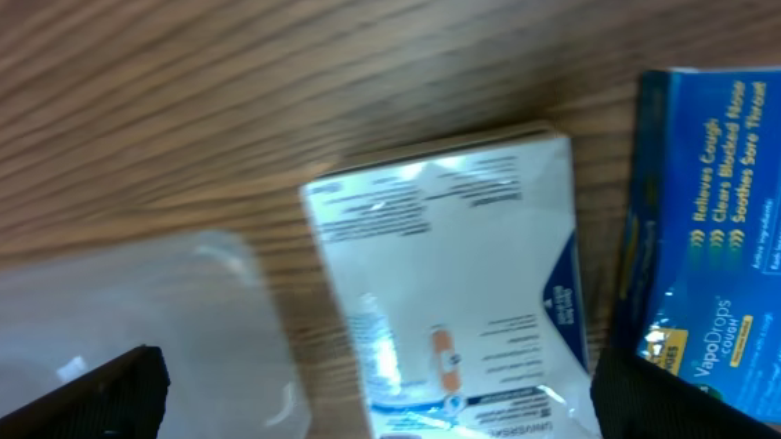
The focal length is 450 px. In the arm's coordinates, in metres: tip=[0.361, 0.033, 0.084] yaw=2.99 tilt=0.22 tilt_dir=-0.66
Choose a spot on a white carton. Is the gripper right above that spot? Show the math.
White carton: at (443, 216)
Going straight down, the gripper lands at: (404, 268)
Error right in the image ≈ 0.011 m
Error up in the image ≈ 0.019 m
Image right, in the arm's axes = (cos(yaw), sin(yaw)) = (cos(2.99), sin(2.99)) = (-0.989, 0.151)
Image up, in the arm's axes = (-sin(yaw), cos(yaw)) = (-0.151, -0.989)
Move = error right · image right + error up · image up = 0.011 · (-0.989, 0.151) + 0.019 · (-0.151, -0.989) = (-0.014, -0.017) m
Goal = tip + move = (0.361, 0.033) + (-0.014, -0.017) = (0.347, 0.016) m
Distance to move = √((-0.014)² + (-0.017)²) = 0.022 m
Lined up (within 0.02 m)? 0.022 ≥ 0.02, so no
